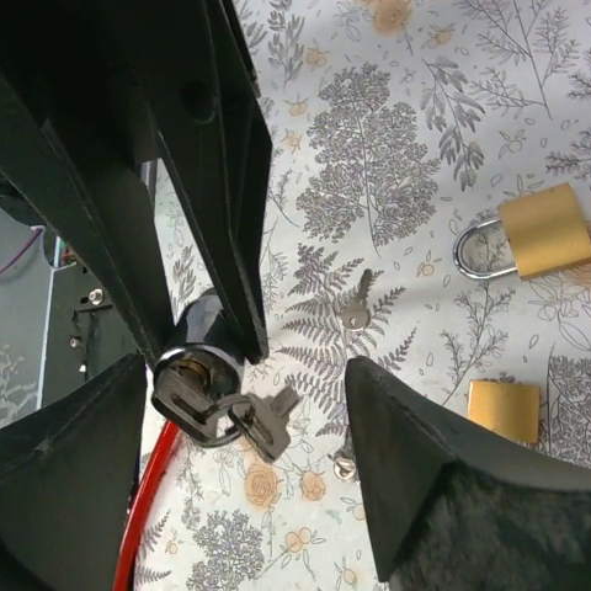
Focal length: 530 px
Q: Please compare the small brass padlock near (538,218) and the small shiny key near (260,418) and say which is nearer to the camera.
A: the small shiny key
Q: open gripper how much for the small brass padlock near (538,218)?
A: 1.8 inches
